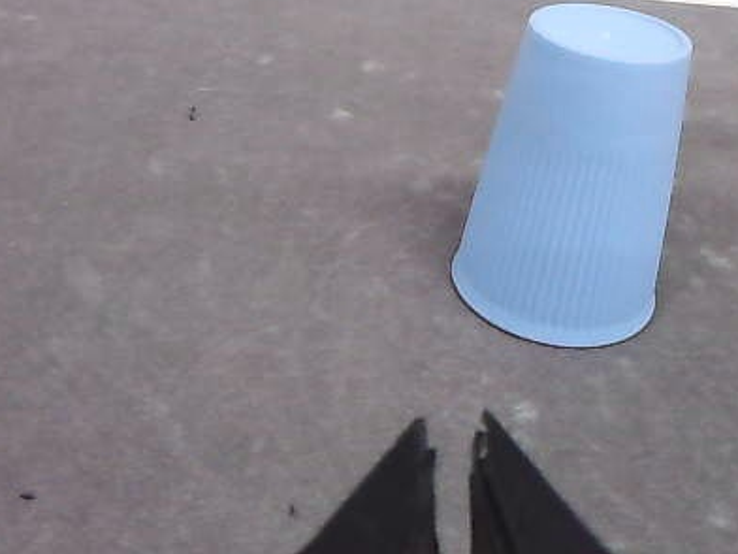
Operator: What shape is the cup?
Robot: It is a tapered cylinder, like a cone with its tip cut off.
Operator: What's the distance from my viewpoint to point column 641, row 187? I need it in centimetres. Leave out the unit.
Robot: 29.2
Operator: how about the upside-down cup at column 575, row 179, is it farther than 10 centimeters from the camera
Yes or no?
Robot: Yes
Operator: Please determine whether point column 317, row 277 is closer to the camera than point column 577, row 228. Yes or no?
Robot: No
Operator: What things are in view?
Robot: A light blue upside-down cup and the dark tips of a gripper are in view over a brownish-grey surface with a few small dark specks.
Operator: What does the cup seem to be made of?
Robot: The cup seems to be made of thin plastic.
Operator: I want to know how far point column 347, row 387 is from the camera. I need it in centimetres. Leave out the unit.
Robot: 29.7
